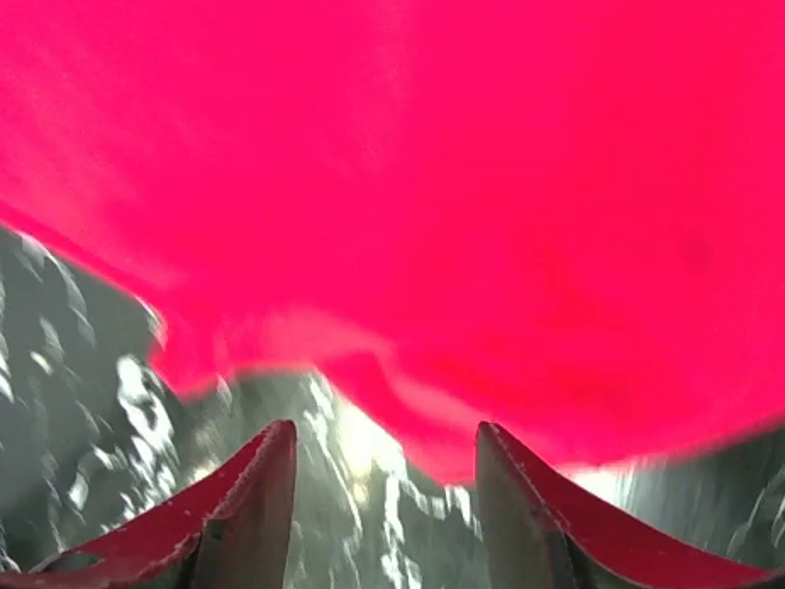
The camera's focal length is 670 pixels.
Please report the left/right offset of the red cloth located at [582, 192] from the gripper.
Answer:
Looks like 7 cm to the right.
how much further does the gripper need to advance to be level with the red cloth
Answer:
11 cm in the pointing direction.
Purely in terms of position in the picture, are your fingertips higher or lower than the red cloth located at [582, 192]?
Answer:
In the picture, the fingertips appear lower than the red cloth located at [582, 192].
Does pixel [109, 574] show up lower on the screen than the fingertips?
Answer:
Yes.
